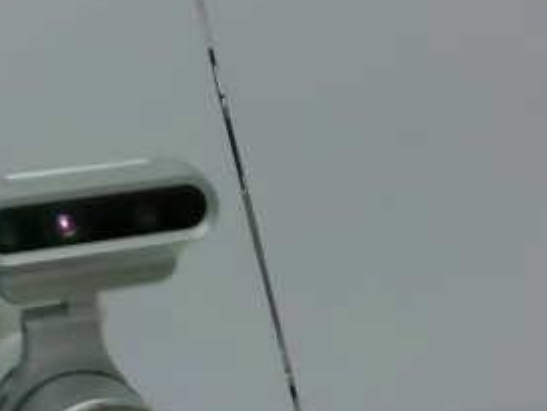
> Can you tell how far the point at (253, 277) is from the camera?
872 millimetres
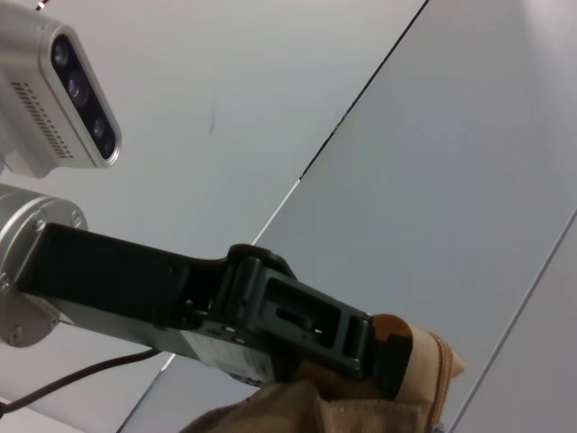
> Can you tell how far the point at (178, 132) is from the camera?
654 millimetres
